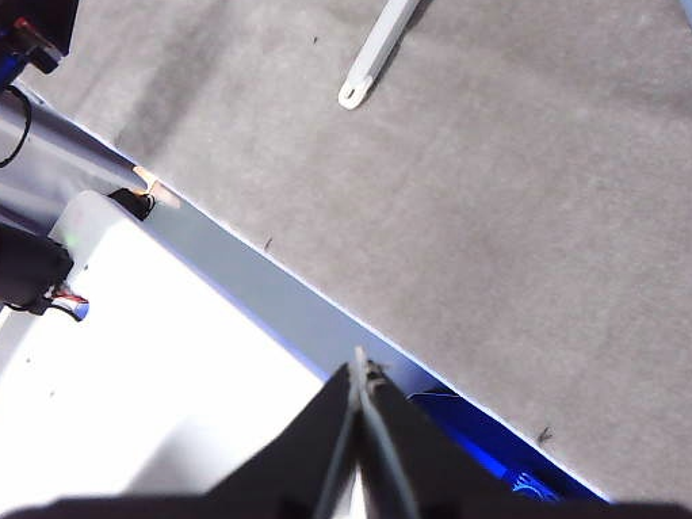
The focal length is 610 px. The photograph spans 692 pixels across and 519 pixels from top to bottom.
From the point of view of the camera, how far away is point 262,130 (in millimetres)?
453

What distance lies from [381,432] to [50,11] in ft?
1.457

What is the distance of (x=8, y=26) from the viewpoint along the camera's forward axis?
41.6cm

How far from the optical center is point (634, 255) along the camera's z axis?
0.955 ft

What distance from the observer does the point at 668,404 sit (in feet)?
0.875

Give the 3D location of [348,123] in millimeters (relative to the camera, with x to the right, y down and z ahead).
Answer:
(2, -91, 410)

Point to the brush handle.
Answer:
(398, 21)

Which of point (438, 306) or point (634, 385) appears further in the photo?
point (438, 306)

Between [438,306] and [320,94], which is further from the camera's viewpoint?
[320,94]

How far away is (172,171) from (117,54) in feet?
0.564

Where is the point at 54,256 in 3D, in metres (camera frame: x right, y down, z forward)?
(-0.240, -0.002, 0.511)

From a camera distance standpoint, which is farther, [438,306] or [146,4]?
[146,4]

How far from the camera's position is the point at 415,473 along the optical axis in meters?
0.085

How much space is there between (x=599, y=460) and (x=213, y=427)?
249mm

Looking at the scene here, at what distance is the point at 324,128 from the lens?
1.380 ft

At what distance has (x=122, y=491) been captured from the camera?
17.51 inches

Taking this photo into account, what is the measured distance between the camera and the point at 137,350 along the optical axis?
0.471m

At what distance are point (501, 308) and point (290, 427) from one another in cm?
23.8
